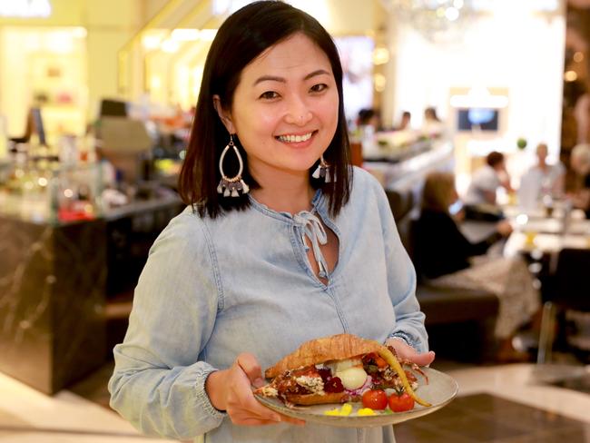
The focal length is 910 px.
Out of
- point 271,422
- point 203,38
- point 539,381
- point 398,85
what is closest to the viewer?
point 271,422

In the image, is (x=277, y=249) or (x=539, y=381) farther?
(x=539, y=381)

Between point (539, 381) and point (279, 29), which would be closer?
point (279, 29)

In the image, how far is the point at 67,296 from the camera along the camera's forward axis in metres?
4.98

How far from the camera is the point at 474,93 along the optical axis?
17.6m

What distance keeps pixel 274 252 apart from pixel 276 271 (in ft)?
0.12

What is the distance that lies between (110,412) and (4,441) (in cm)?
57

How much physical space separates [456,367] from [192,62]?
30.1 feet

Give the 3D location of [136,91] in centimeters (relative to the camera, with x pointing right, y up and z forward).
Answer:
(-271, 223, 1555)

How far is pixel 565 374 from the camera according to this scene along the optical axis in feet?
18.9

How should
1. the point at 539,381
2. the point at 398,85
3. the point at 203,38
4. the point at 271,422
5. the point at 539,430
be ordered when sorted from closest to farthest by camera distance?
the point at 271,422
the point at 539,430
the point at 539,381
the point at 203,38
the point at 398,85

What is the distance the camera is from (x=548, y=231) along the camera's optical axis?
275 inches

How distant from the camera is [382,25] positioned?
17344mm

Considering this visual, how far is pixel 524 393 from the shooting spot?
5.39 m

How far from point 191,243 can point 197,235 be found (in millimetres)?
20

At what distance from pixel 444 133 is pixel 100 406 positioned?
10.0 m

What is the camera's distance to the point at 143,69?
1483cm

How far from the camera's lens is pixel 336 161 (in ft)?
5.27

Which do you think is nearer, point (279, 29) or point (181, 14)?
point (279, 29)

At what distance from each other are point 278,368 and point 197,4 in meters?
11.5

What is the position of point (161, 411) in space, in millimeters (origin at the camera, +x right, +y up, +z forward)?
(-207, -293, 1400)

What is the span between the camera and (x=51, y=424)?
4.58m

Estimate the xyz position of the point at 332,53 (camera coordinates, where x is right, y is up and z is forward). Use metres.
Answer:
(0.06, 0.28, 1.50)
